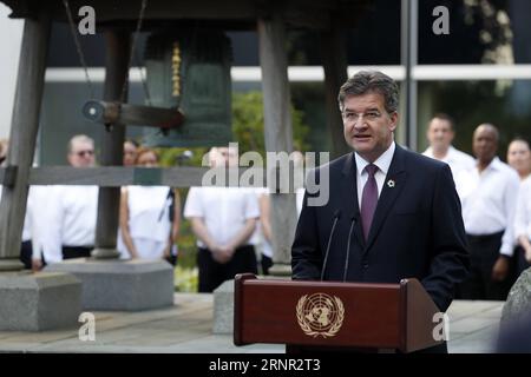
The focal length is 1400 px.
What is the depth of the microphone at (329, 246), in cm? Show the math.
Edges: (337, 211), (321, 280)
True span parallel to the image plane ≈ 29.2 cm
Apparent span = √((337 - 321)² + (280 - 211)²) = 71 px
Depth = focal length × true span / apparent span = 1400 × 29.2 / 71 = 575.8 cm
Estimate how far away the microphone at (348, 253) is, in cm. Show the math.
Edges: (353, 216), (343, 281)
True span parallel to the image plane ≈ 27.3 cm
Apparent span = √((353 - 343)² + (281 - 216)²) = 66 px
Depth = focal length × true span / apparent span = 1400 × 27.3 / 66 = 579.1 cm
